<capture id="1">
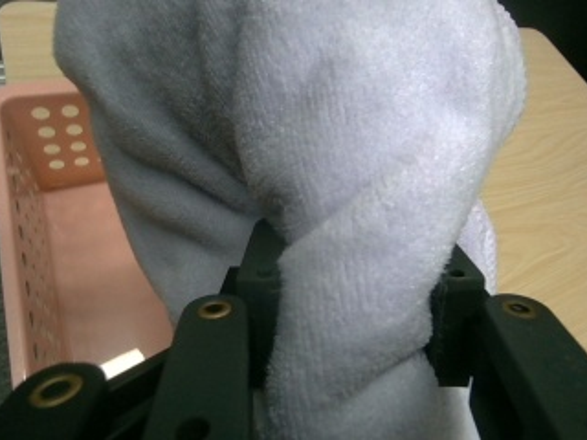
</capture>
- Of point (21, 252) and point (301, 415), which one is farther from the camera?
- point (21, 252)
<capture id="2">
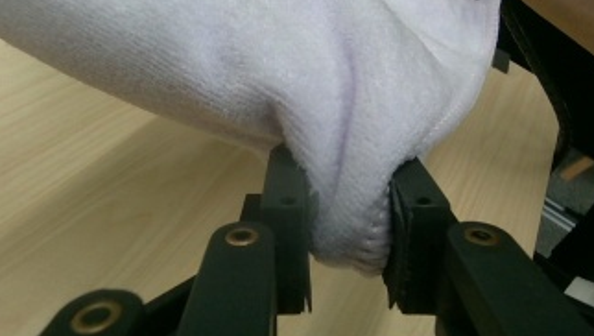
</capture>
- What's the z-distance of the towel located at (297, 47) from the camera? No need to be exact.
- 9 centimetres
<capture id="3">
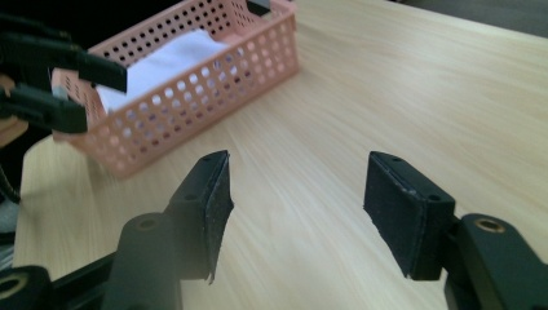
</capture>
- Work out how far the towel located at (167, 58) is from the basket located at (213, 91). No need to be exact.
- 14 centimetres
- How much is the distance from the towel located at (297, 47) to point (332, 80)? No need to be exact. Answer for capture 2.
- 1 centimetre
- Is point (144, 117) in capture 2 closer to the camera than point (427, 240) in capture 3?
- no
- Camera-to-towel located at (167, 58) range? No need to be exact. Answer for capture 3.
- 42 centimetres
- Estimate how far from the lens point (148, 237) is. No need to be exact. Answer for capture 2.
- 24 centimetres
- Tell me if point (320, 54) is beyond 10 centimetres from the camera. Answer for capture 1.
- no
